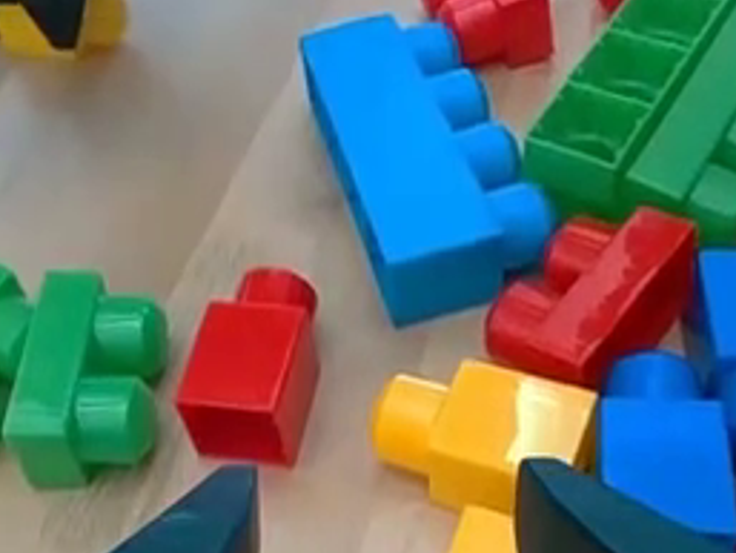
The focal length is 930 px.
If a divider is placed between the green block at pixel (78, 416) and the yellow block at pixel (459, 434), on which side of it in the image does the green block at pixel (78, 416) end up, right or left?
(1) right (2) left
(2) left

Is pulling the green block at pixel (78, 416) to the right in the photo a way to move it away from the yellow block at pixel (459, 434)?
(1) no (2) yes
(1) no

